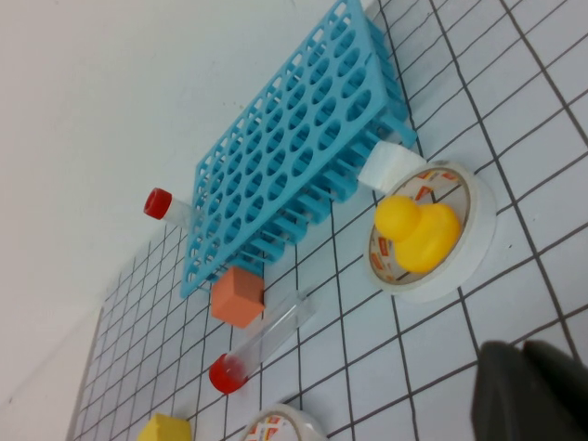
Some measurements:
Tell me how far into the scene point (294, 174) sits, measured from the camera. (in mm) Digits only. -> 448
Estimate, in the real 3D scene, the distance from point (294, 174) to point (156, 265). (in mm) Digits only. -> 366
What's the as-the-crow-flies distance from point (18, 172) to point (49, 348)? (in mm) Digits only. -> 446
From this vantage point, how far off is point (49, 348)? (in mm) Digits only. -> 1070
